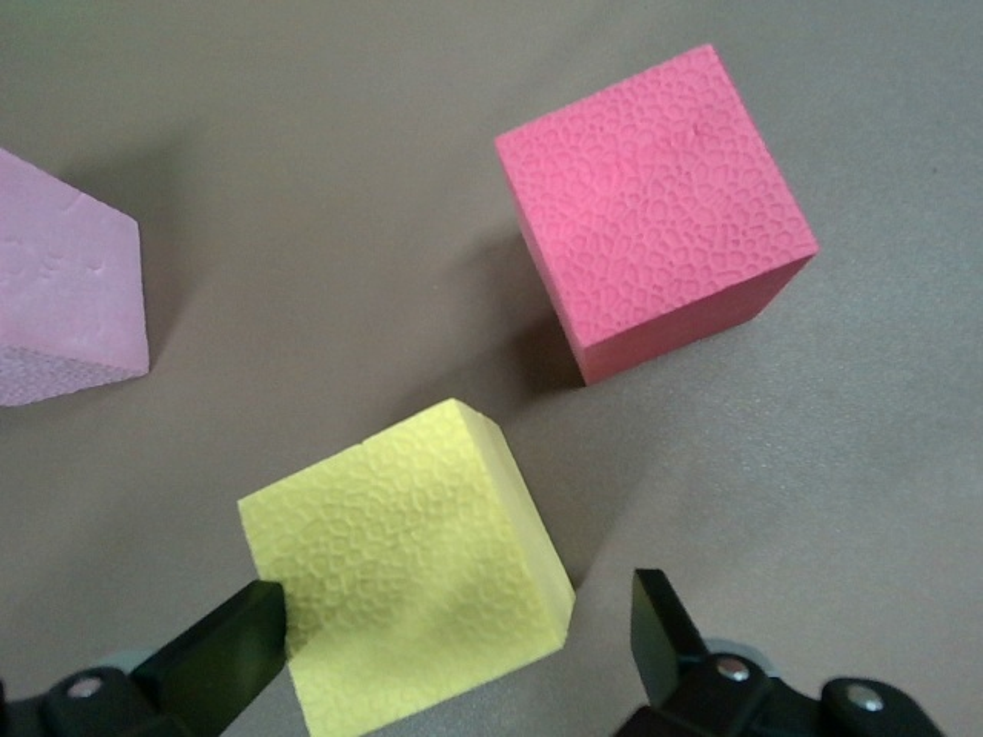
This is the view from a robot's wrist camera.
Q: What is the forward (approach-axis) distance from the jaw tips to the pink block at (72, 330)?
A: 1.3 in
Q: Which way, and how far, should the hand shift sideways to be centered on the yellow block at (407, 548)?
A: 0.4 in left
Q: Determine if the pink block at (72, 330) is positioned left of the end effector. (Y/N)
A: Y
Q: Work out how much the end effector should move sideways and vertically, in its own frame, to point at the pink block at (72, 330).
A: 5.0 in left, 2.9 in up
